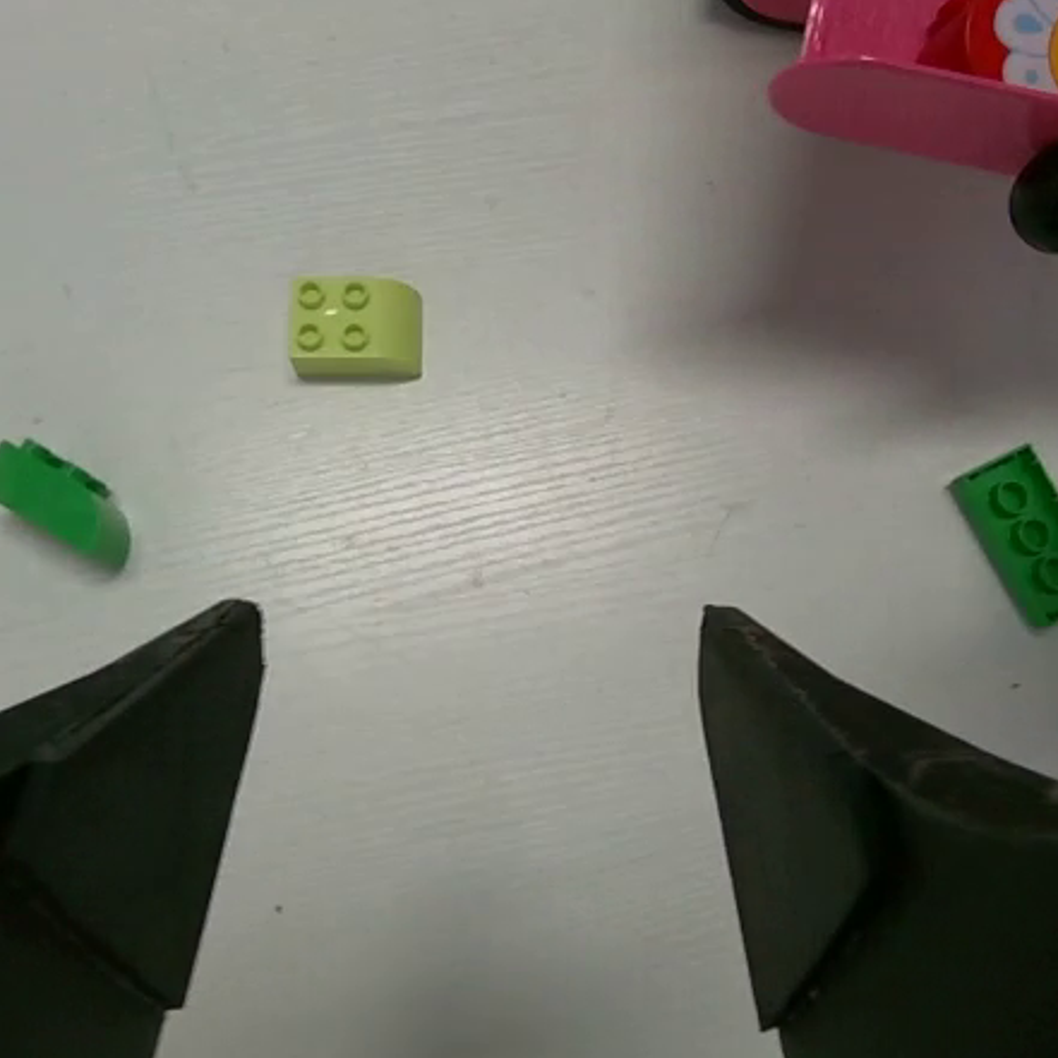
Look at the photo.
Reading across the image the way English is read, which one comes earlier, the lime-yellow studded block seen at x=353, y=329 or the small green brick seen at x=1037, y=548?
(1) the lime-yellow studded block (2) the small green brick
Answer: 1
To keep a tool well away from the lime-yellow studded block seen at x=353, y=329, on which side of the small green brick seen at x=1037, y=548 should it wait, right or left in the image?
(1) left (2) right
Answer: 2
